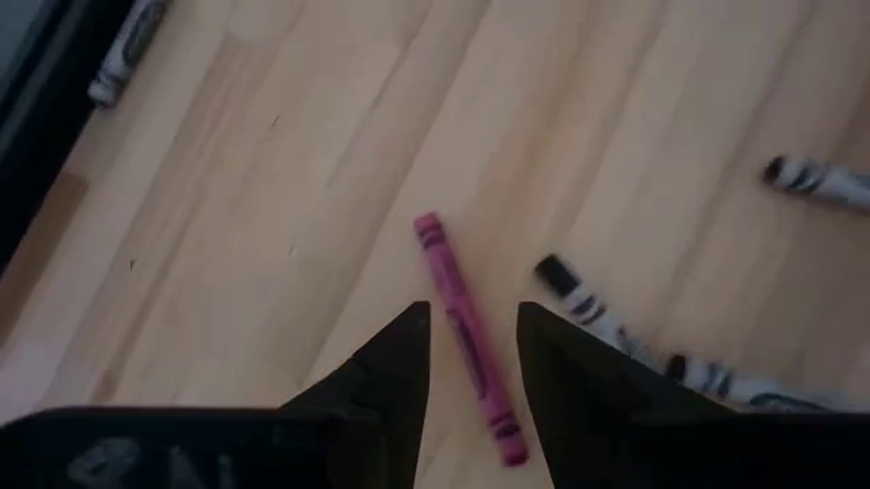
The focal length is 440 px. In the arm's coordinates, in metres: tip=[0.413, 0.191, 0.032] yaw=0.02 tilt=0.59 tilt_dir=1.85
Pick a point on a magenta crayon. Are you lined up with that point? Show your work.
Magenta crayon: pixel (469, 328)
Where the gripper would land: (486, 329)
Gap right in the picture ≈ -0.005 m
Gap up in the picture ≈ 0.000 m
Picture right, in the arm's axes = (cos(yaw), sin(yaw)) = (cos(0.02), sin(0.02)) = (1.000, 0.020)
Picture up, in the arm's axes = (-sin(yaw), cos(yaw)) = (-0.020, 1.000)
Move = gap right · picture right + gap up · picture up = -0.005 · (1.000, 0.020) + 0.000 · (-0.020, 1.000) = (-0.005, 0.000) m
New position = tip + move = (0.413, 0.191) + (-0.005, 0.000) = (0.408, 0.191) m
Length of the move = √((-0.005)² + 0.000²) = 0.005 m
Lined up (within 0.02 m)? 0.005 < 0.02, so yes
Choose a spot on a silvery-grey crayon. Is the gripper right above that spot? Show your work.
Silvery-grey crayon: pixel (795, 174)
Where the gripper would land: (486, 329)
Gap right in the picture ≈ 0.091 m
Gap up in the picture ≈ 0.042 m
Picture right, in the arm's axes = (cos(yaw), sin(yaw)) = (cos(0.02), sin(0.02)) = (1.000, 0.020)
Picture up, in the arm's axes = (-sin(yaw), cos(yaw)) = (-0.020, 1.000)
Move = gap right · picture right + gap up · picture up = 0.091 · (1.000, 0.020) + 0.042 · (-0.020, 1.000) = (0.090, 0.044) m
New position = tip + move = (0.413, 0.191) + (0.090, 0.044) = (0.503, 0.235) m
Length of the move = √(0.090² + 0.044²) = 0.100 m
Lined up (within 0.02 m)? 0.100 ≥ 0.02, so no
